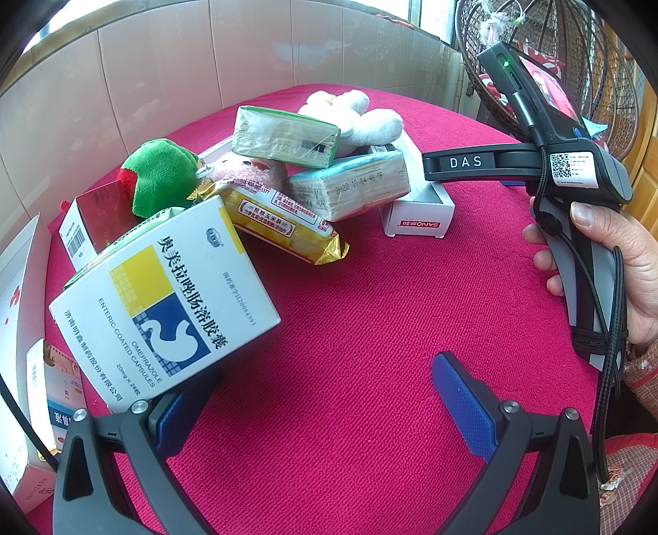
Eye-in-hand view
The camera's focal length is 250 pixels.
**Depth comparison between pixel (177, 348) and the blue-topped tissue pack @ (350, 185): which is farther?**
blue-topped tissue pack @ (350, 185)

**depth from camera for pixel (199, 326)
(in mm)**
74

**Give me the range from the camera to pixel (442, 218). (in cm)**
15.4

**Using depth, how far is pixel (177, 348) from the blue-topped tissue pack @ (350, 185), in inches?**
4.0

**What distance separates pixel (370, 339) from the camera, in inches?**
4.9

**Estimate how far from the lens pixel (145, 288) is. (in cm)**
6.4

